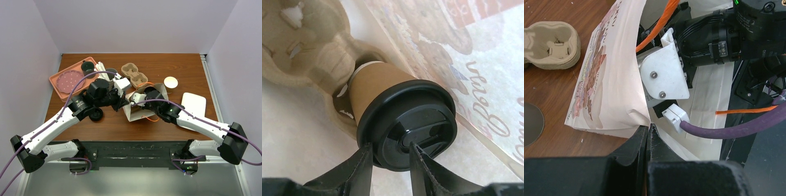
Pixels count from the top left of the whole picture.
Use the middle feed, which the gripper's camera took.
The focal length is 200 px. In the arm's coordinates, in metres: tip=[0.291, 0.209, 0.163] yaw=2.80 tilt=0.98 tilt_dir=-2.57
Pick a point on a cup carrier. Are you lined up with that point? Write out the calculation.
Cup carrier: pixel (285, 45)
Where the gripper would land if lowered vertically: (389, 144)
Error right in the picture ≈ -0.036 m
Error up in the picture ≈ 0.090 m
Picture right, in the arm's axes = (cos(yaw), sin(yaw)) = (cos(2.80), sin(2.80)) = (-0.942, 0.335)
Picture up, in the arm's axes = (-sin(yaw), cos(yaw)) = (-0.335, -0.942)
Move = error right × picture right + error up × picture up = -0.036 × (-0.942, 0.335) + 0.090 × (-0.335, -0.942) = (0.004, -0.097) m
Goal = tip + move = (0.291, 0.209) + (0.004, -0.097) = (0.295, 0.112) m
Distance to move = √(0.004² + (-0.097)²) = 0.097 m
Lined up (within 0.02 m)? 0.097 ≥ 0.02, so no
